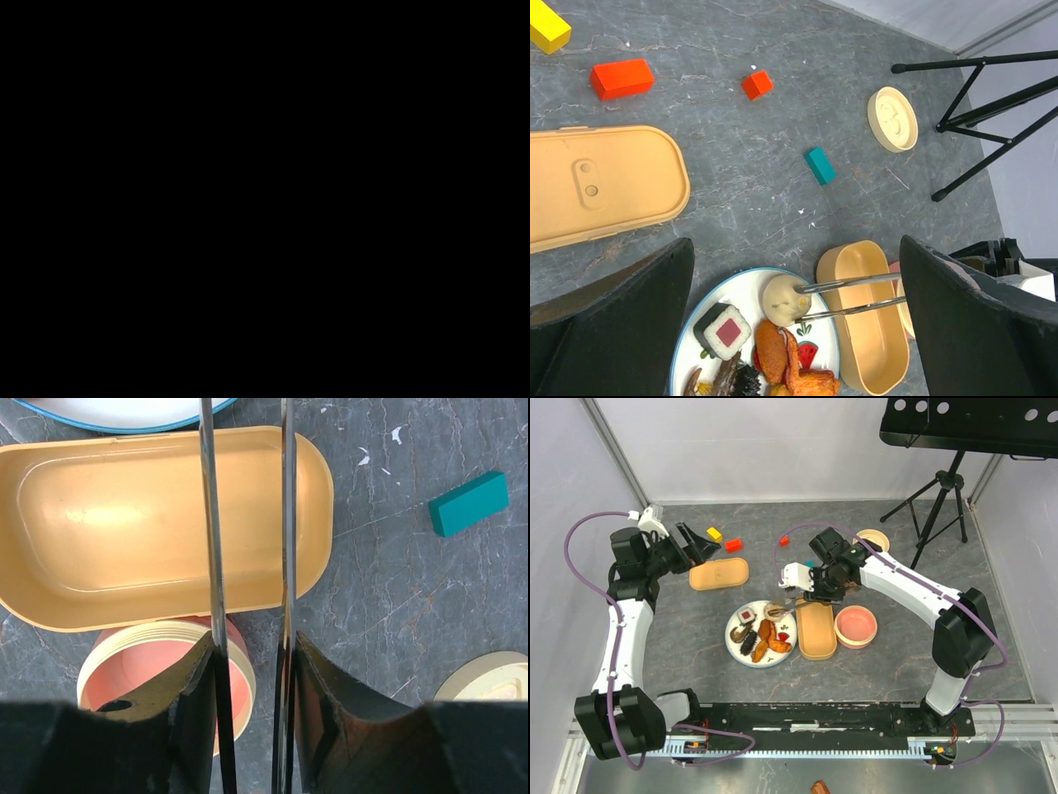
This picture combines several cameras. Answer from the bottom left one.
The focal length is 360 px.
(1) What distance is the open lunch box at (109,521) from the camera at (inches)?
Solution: 8.6 inches
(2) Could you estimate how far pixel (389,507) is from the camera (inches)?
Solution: 9.9 inches
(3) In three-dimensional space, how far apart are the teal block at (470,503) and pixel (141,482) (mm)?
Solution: 218 millimeters
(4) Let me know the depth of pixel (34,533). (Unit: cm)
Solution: 21.2 centimeters
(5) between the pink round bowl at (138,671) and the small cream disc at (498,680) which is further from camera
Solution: The small cream disc
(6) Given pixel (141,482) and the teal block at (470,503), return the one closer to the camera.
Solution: Pixel (141,482)
